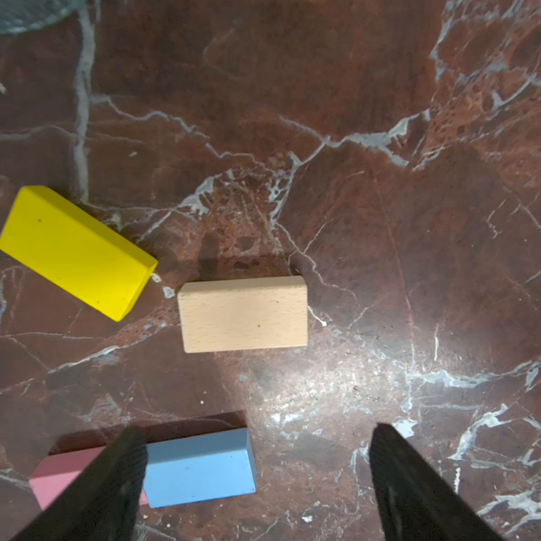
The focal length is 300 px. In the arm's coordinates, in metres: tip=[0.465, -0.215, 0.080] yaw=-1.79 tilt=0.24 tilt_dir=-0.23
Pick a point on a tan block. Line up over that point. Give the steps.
Tan block: pixel (237, 314)
Where the gripper would land: (257, 355)
Gap right in the picture ≈ -0.009 m
Gap up in the picture ≈ 0.019 m
Picture right, in the arm's axes = (cos(yaw), sin(yaw)) = (cos(-1.79), sin(-1.79)) = (-0.217, -0.976)
Picture up, in the arm's axes = (-sin(yaw), cos(yaw)) = (0.976, -0.217)
Move = gap right × picture right + gap up × picture up = -0.009 × (-0.217, -0.976) + 0.019 × (0.976, -0.217) = (0.020, 0.005) m
New position = tip + move = (0.465, -0.215) + (0.020, 0.005) = (0.485, -0.210) m
Length of the move = √(0.020² + 0.005²) = 0.021 m
Lined up before the move (within 0.02 m)? 0.021 ≥ 0.02, so no
